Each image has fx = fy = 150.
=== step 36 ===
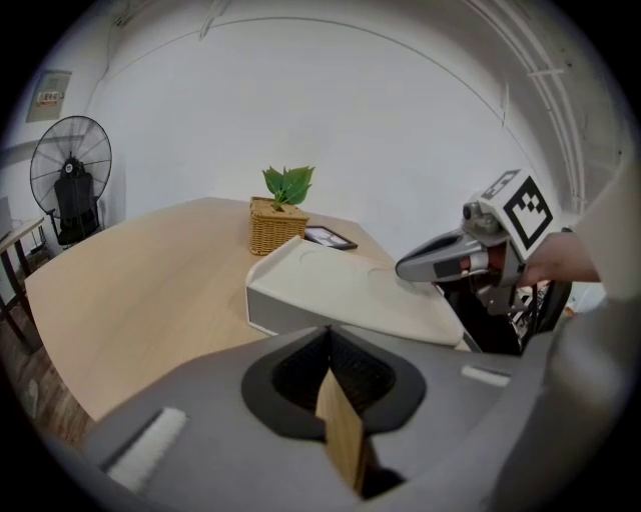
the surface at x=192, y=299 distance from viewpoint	17.5 cm
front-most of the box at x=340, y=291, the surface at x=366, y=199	the box at x=340, y=291
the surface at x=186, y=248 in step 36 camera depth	27.9 cm
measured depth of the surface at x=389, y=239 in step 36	101.4 cm
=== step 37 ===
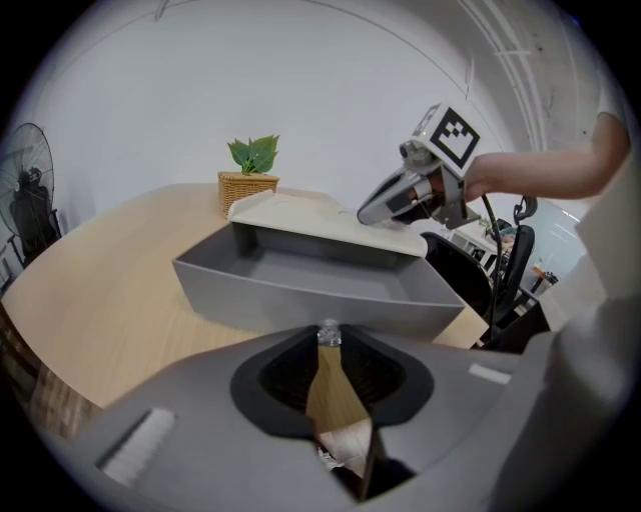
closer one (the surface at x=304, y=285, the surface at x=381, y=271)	the surface at x=304, y=285
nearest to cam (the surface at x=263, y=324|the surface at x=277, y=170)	the surface at x=263, y=324
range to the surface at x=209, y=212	33.3 cm
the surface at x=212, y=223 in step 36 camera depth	43.6 cm
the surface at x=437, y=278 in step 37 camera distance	13.4 cm
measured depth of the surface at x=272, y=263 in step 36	17.5 cm
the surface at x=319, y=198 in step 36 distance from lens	87.5 cm
